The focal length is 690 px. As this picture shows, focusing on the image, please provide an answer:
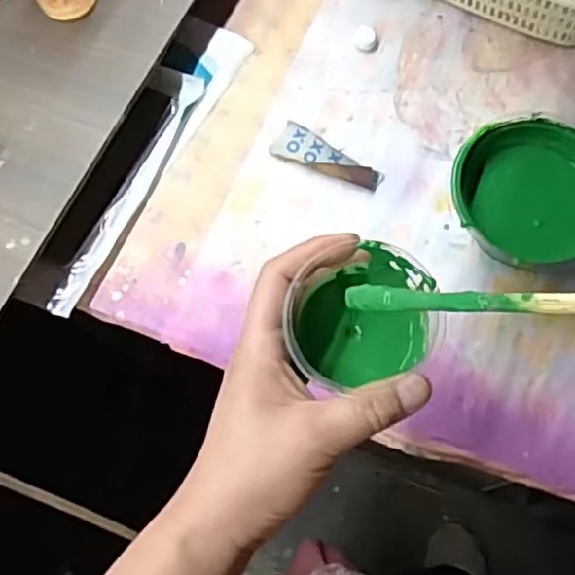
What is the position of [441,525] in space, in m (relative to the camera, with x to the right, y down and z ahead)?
(0.240, 0.365, 1.092)

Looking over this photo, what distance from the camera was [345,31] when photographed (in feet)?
1.898

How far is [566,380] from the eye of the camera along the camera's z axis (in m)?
0.478

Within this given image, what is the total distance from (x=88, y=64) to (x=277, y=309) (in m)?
0.329

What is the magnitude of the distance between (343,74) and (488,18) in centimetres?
14.2

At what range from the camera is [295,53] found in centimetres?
58.0

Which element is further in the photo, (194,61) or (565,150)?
(194,61)

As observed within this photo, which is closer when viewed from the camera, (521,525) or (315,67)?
(315,67)

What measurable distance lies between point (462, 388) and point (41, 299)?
309mm

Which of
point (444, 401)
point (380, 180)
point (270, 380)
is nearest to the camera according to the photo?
point (270, 380)

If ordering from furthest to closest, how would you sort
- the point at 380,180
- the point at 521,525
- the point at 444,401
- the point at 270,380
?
the point at 521,525, the point at 380,180, the point at 444,401, the point at 270,380

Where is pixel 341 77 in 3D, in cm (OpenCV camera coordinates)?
(4.6, -17.9, 56.8)

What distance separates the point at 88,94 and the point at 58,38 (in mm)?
66

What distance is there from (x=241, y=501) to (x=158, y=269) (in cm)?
28.0

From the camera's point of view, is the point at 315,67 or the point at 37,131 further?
the point at 315,67

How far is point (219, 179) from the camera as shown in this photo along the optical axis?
0.550m

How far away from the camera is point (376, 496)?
1133 mm

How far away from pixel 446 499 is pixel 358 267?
864 millimetres

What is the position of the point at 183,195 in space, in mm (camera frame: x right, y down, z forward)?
(-82, -74, 548)

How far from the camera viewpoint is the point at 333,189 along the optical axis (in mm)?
538

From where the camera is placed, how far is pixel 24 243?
48.4 cm

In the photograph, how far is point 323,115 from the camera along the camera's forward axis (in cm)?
55.7

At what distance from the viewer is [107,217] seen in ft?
1.765
